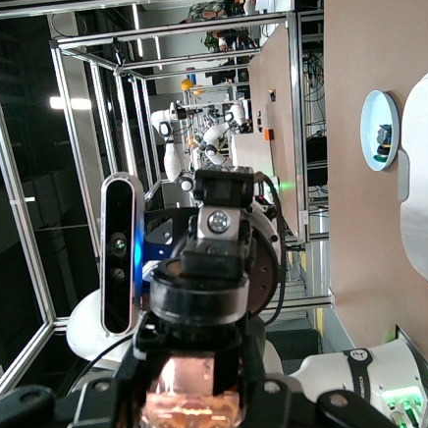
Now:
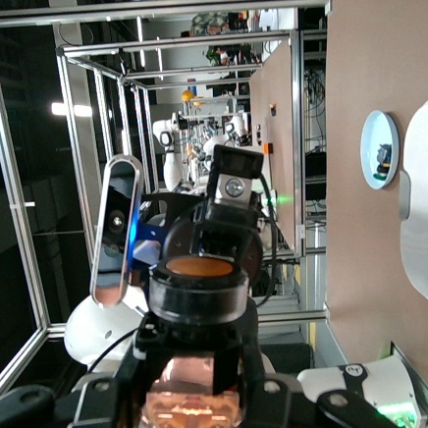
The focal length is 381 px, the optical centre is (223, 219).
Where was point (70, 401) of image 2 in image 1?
on the gripper
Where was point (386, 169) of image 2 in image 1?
[386, 150]
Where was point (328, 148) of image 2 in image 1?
[328, 132]
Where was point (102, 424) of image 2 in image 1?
on the gripper
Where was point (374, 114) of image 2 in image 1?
[373, 94]
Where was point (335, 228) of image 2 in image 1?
[337, 213]
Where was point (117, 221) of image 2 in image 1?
moved
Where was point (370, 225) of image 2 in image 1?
[372, 208]
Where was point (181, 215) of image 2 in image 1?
moved
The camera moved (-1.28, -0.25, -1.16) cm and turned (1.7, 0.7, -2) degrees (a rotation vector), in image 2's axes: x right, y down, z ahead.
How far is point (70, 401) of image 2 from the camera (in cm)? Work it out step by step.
Match in image 1: it moves with the camera, so can't triangulate
Depth ≈ 11.6 cm
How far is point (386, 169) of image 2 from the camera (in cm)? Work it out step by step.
Match in image 1: (386, 150)
Lens distortion: small
Without the rotation = (386, 150) rotated by (-1.7, -0.7, 2) degrees = (382, 168)
Shift in x = 382 - 386 = -4 px, too small to triangulate
Depth ≈ 90.8 cm
